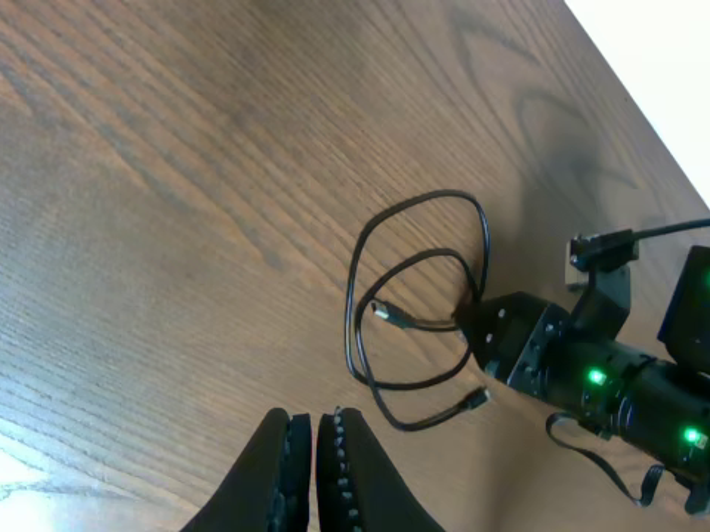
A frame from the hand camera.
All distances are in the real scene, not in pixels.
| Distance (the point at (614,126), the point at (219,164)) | 0.419 metres |
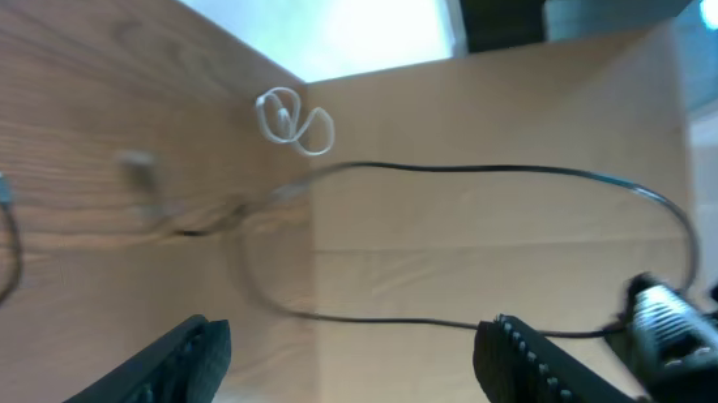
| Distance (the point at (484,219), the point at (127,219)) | 0.678 metres |
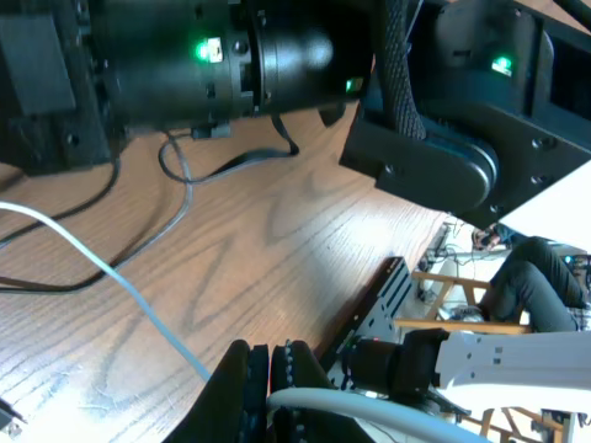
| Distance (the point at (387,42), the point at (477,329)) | 2.016 metres |
